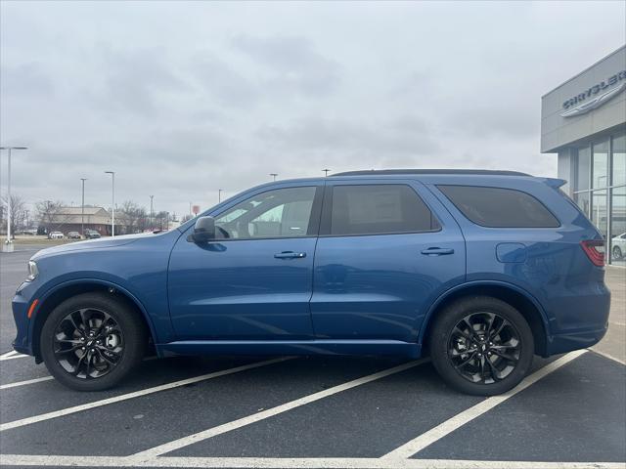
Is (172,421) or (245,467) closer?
(245,467)

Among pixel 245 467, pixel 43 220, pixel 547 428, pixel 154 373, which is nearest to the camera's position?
pixel 245 467

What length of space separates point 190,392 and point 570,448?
9.49ft

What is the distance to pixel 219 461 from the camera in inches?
112

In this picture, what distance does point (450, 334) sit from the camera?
3797 millimetres

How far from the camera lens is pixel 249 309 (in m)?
3.76

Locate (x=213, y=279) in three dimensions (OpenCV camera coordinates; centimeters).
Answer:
(-81, 37, 379)

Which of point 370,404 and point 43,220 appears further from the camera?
point 43,220

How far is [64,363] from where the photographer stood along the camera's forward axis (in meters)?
3.93

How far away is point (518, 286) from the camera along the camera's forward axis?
3.71 metres

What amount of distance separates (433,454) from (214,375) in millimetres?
2225

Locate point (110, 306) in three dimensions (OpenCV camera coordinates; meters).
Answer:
(-1.69, 0.60, 3.86)

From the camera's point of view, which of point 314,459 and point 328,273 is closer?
point 314,459

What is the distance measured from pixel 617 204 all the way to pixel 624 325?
38.8ft

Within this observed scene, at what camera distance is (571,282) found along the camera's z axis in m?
3.75

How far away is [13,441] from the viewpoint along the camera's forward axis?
3107mm

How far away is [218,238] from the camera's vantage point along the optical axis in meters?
3.90

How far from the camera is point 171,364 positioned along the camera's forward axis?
4.70 metres

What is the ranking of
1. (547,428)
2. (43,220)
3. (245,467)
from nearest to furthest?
1. (245,467)
2. (547,428)
3. (43,220)

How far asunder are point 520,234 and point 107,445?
136 inches

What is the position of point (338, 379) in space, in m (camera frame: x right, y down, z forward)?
(0.24, 1.34, 4.25)

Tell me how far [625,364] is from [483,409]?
216 cm

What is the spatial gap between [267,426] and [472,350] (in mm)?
1771
